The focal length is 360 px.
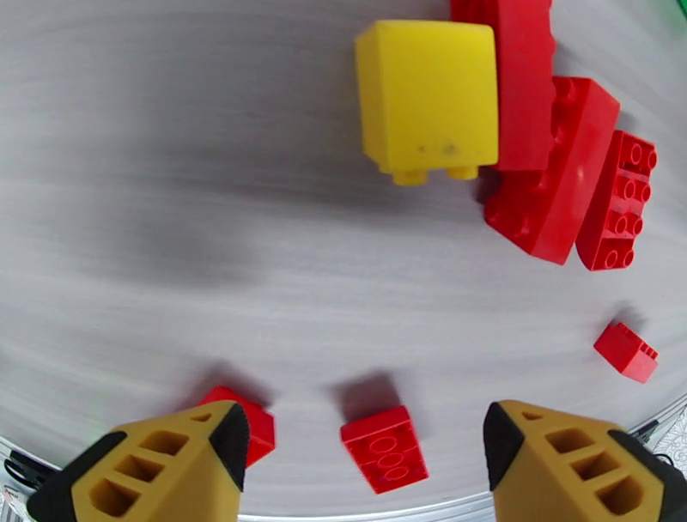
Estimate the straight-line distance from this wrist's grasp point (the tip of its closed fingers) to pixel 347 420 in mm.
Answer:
81

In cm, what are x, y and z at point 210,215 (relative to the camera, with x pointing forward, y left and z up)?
(11.3, 4.8, 1.3)

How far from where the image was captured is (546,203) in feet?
0.34

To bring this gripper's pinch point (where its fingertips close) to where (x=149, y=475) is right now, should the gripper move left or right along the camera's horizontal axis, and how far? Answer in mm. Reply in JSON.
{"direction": "left", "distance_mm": 49}

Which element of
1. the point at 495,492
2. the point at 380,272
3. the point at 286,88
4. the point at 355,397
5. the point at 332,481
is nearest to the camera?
the point at 495,492

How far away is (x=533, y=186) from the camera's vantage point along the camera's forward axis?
10.6 cm

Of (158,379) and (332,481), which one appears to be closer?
(158,379)

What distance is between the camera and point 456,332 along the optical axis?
15.5 cm

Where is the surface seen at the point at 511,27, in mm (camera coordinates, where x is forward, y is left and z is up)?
(76, -43, 62)

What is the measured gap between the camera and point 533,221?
108 millimetres

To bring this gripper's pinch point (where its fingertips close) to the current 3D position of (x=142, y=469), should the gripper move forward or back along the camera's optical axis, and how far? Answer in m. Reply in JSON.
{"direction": "back", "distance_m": 0.032}

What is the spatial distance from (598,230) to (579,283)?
0.143 feet

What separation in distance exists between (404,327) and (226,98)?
0.361ft

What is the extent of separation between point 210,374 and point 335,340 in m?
0.06

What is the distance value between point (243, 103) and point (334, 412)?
0.14 meters

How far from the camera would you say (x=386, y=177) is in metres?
0.12

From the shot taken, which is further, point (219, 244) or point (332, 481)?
point (332, 481)

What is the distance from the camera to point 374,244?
0.424 feet

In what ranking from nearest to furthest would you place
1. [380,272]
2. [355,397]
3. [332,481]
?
[380,272] → [355,397] → [332,481]

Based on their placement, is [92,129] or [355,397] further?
[355,397]

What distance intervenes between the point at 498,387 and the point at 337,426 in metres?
0.09

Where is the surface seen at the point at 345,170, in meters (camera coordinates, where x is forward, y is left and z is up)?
(0.117, 0.003, 0.027)

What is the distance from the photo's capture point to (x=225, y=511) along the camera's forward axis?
69mm

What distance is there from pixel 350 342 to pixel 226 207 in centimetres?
7.3

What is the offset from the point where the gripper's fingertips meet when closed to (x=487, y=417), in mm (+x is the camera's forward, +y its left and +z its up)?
(3, -37, 0)

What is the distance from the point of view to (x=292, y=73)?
101mm

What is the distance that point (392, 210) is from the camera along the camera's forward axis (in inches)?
4.94
